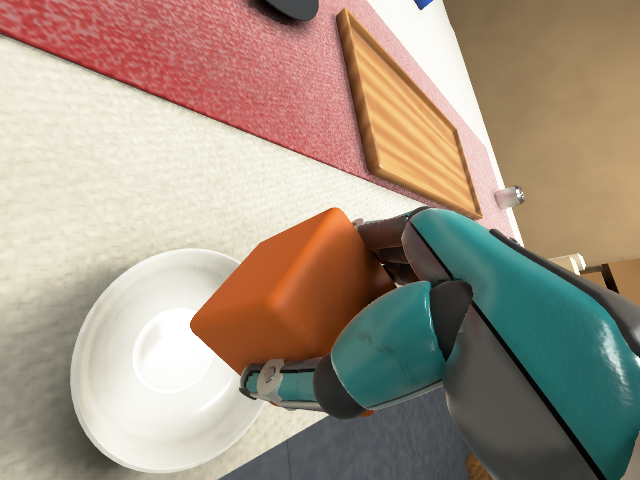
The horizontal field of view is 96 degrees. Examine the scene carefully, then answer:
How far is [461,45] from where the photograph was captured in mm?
3060

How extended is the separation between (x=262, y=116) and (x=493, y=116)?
126.98 inches

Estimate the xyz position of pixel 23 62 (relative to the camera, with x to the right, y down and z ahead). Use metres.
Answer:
(-0.178, -0.107, 0.174)

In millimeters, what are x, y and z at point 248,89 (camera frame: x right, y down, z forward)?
(-76, -159, 307)

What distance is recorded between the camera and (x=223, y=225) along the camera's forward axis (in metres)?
0.245

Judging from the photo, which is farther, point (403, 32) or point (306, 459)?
point (306, 459)

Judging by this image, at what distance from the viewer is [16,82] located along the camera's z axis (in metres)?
0.169

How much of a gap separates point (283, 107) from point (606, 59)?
3.284m

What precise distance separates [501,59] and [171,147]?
3587 mm

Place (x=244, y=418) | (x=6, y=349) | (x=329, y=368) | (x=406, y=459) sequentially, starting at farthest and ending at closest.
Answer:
(x=406, y=459) > (x=244, y=418) > (x=6, y=349) > (x=329, y=368)

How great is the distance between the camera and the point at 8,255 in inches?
5.82

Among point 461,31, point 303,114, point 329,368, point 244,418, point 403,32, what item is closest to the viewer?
point 329,368

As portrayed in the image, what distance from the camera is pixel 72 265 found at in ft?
0.542

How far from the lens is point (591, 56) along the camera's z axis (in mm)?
2358

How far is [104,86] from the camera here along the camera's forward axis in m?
0.204

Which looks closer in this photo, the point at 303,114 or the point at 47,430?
the point at 47,430

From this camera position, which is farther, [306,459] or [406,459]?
[406,459]

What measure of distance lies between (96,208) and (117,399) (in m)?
0.113

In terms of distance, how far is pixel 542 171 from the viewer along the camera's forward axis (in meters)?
2.521

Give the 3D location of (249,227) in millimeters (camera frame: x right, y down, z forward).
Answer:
(-64, -11, 264)

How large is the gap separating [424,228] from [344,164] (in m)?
0.352

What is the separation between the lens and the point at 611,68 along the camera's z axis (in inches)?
89.50

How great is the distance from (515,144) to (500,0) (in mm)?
1476
